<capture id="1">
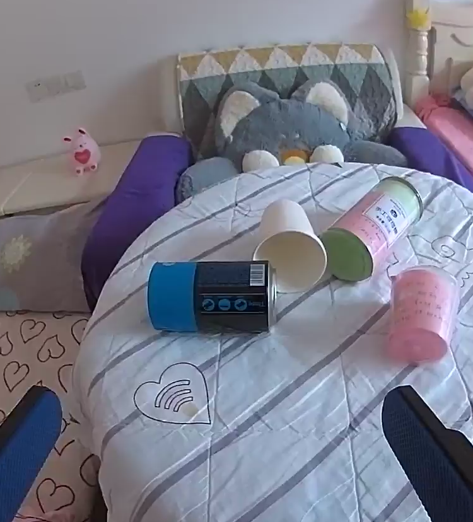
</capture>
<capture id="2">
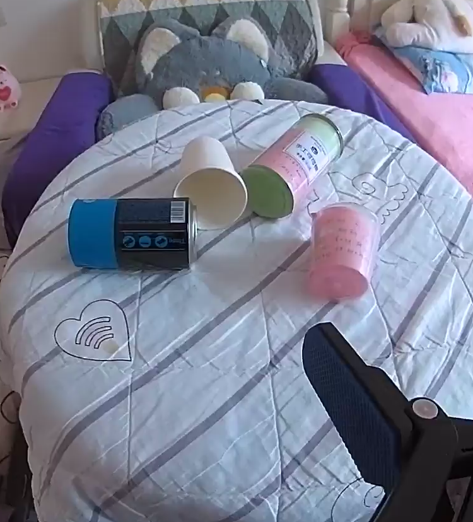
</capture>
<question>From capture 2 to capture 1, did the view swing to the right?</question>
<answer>no</answer>
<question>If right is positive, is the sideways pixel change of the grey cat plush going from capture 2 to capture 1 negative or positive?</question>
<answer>positive</answer>
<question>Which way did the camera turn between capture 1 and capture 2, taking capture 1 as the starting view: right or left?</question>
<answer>right</answer>
